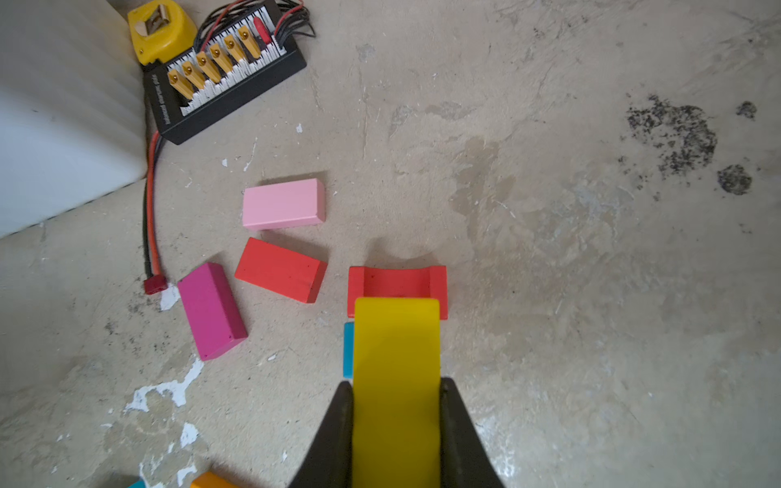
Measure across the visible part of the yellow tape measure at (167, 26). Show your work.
Real span: about 5.7 cm
Endpoints: (132, 44), (189, 17)
Apparent span = sqrt((189 - 132)^2 + (44 - 17)^2) = 63 px
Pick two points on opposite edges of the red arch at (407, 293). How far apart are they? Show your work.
Real span: about 6.0 cm
Endpoints: (348, 293), (447, 293)
Apparent span = 447 - 348 = 99 px
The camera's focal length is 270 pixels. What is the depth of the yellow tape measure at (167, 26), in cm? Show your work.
Distance = focal length * real span / apparent span = 270 * 5.7 / 63 = 24.4 cm
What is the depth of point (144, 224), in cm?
23.5
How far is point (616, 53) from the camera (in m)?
0.205
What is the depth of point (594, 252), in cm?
18.0
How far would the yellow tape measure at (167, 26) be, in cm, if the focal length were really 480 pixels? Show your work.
Distance = focal length * real span / apparent span = 480 * 5.7 / 63 = 43.4 cm
